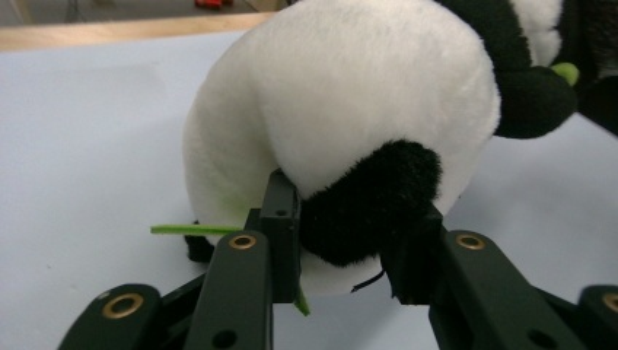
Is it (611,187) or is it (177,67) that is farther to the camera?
(611,187)

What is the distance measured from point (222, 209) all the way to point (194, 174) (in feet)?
0.055

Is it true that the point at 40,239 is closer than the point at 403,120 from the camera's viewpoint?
No

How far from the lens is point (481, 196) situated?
25.6 centimetres

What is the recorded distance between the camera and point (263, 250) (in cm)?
6.8

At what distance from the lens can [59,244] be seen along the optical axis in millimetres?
148

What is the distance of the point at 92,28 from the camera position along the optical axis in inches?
11.68

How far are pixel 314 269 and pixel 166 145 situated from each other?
0.493ft

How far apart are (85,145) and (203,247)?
100mm

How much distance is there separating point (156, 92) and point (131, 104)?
2.1 centimetres

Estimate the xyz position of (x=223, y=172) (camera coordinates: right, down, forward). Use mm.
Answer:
(-30, -1, 111)

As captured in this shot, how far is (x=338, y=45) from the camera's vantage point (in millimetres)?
101

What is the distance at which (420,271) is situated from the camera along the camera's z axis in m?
0.078

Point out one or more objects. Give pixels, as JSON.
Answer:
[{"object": "thin green strip", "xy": [185, 231]}]

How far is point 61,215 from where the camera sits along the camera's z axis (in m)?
0.157

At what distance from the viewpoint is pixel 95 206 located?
16.4 centimetres

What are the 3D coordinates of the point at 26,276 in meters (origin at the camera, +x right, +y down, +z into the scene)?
(-0.123, 0.044, 0.137)

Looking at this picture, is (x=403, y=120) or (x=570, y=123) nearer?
(x=403, y=120)
